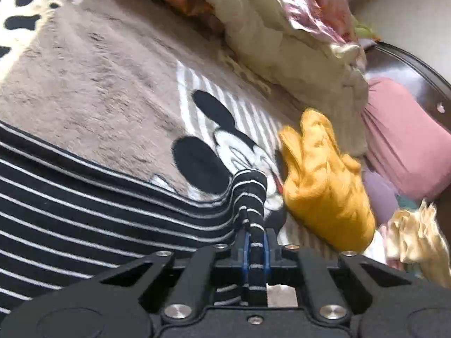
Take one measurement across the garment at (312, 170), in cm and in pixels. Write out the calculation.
True size ≈ 22.0 cm
Endpoints: (282, 128), (367, 246)
Size in pixels = √((367 − 282)² + (246 − 128)²) = 145 px
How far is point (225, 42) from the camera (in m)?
0.458
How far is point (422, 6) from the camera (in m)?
1.076
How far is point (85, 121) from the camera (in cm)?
16.5
